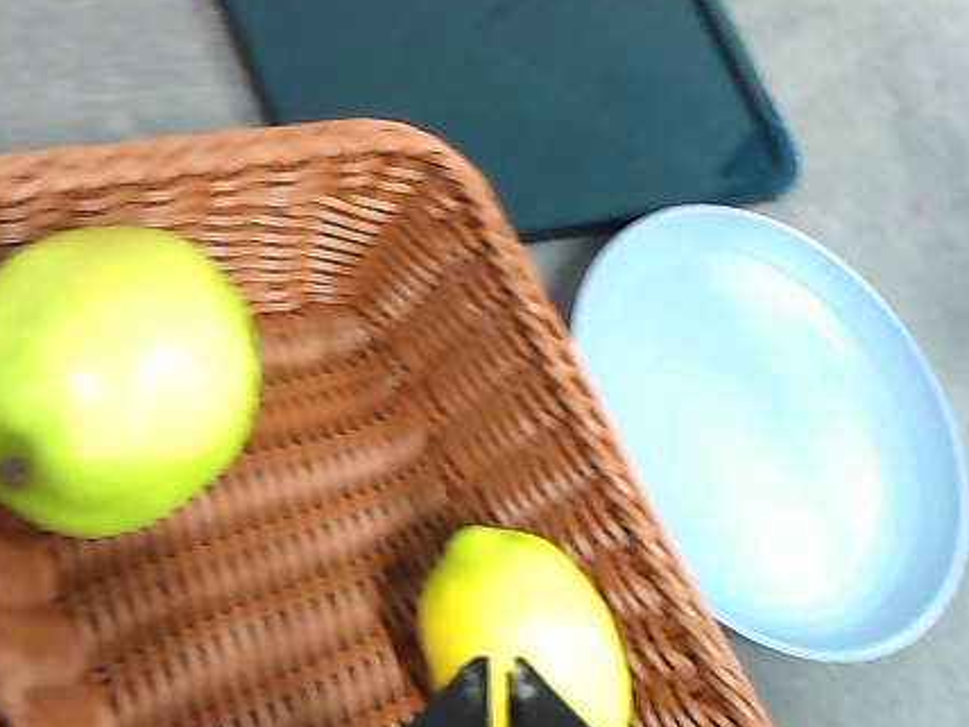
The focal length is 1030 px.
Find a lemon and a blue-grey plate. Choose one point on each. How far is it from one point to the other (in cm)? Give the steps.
Lemon: pixel (506, 596), depth ≈ 28.0 cm
Blue-grey plate: pixel (777, 404), depth ≈ 45.9 cm
Gap across the image ≈ 13.9 cm
Depth gap = 45.9 - 28.0 = 17.9 cm
Distance = √(gap across the image² + depth gap²) = √(13.9² + 17.9²) = 22.7 cm
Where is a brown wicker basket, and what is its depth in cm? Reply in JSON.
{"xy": [168, 680], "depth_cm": 28.7}
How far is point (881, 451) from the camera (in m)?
0.479
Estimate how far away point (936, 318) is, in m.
0.538
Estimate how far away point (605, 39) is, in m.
0.495
